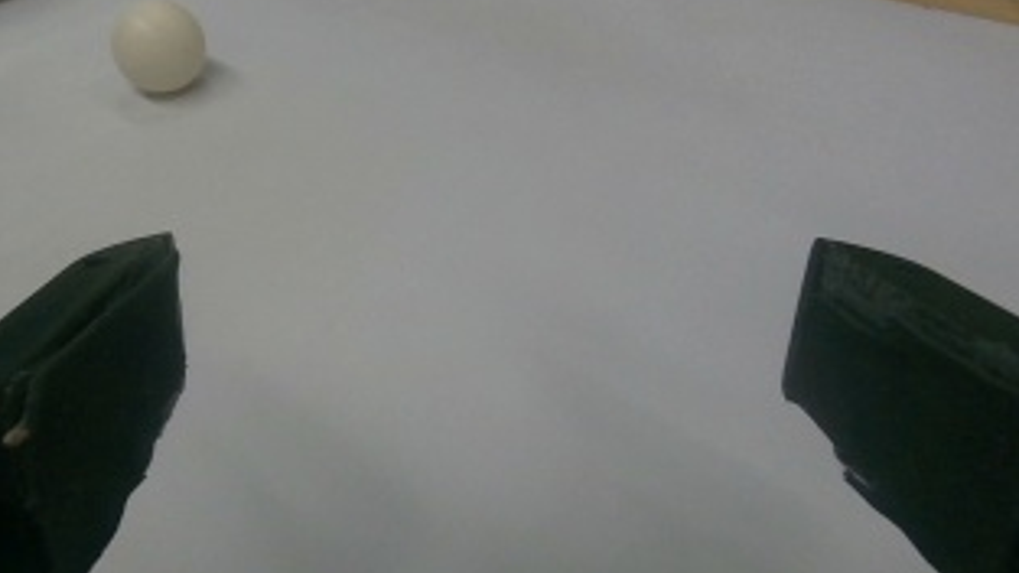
Before the grasp: does the ball fit within a 0.06 m grip aperture?

Yep.

